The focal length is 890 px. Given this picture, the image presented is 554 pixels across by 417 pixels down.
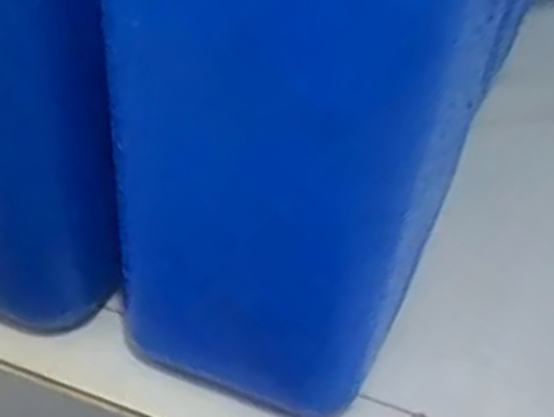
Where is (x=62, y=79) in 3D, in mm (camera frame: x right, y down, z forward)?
(-112, -67, 466)

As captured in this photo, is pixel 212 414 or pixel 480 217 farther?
pixel 480 217

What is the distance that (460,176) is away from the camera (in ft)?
3.09

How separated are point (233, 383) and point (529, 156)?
1.494ft

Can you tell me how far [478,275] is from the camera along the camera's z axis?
1035mm

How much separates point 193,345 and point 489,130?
17.60 inches

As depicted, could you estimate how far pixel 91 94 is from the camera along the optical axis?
470 mm

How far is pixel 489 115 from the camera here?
0.88 m

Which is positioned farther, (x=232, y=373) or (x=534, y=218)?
(x=534, y=218)

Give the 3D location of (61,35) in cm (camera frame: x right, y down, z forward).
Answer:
(-10.8, -8.6, 44.6)

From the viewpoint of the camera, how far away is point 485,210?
38.02 inches

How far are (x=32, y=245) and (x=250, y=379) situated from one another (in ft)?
0.54

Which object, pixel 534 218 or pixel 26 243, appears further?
pixel 534 218

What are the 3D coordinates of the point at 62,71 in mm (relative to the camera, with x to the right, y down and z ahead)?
(-111, -71, 463)

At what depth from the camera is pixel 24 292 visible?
59.0 centimetres

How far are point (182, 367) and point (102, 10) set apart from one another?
25.7 cm

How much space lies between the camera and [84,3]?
43.0 centimetres

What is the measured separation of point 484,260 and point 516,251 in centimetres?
3.6

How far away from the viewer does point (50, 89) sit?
0.47 meters

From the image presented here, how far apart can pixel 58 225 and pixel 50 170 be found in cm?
4.6

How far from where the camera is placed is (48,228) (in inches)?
21.72
